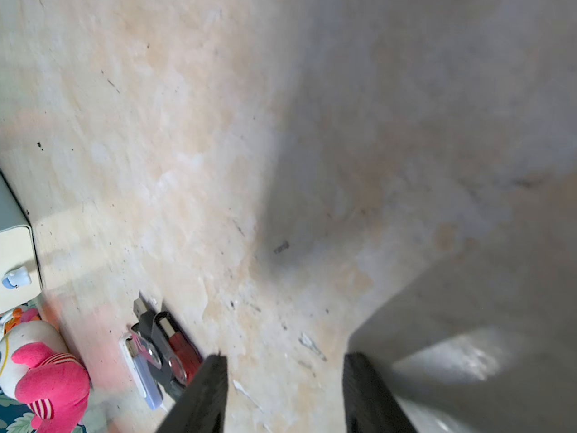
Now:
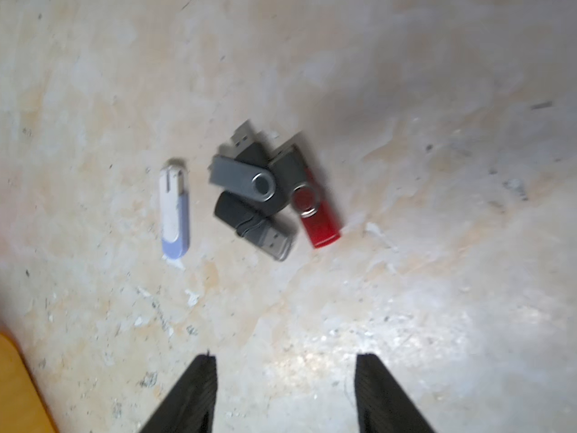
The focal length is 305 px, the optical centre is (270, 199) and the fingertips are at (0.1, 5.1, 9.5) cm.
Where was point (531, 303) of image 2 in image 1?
out of view
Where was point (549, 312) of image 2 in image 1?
out of view
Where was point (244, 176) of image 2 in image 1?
[145, 348]
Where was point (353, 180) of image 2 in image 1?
[207, 339]
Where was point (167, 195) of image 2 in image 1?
[128, 360]
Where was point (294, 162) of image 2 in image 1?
[161, 335]
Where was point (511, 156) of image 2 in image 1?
[289, 309]
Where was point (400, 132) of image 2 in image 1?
[209, 291]
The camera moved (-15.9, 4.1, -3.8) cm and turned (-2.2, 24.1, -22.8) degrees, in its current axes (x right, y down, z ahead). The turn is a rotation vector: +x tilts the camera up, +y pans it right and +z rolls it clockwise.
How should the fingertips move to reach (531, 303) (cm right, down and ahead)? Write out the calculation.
Same point in image 1: out of view, so can't triangulate
Estimated depth ≈ 14.1 cm
Right of the camera ≈ 12.1 cm
Down from the camera ≈ 4.5 cm
Offset = (right, down, depth) - fingertips = (12.1, 4.5, 14.1) - (0.1, 5.1, 9.5) = (12.0, -0.6, 4.6) cm
Between the fingers? no
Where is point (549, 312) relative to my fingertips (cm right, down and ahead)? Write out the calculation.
Same point in image 1: out of view, so can't triangulate
Estimated depth ≈ 13.9 cm
Right of the camera ≈ 12.7 cm
Down from the camera ≈ 4.8 cm
Offset = (right, down, depth) - fingertips = (12.7, 4.8, 13.9) - (0.1, 5.1, 9.5) = (12.6, -0.3, 4.4) cm
Between the fingers? no
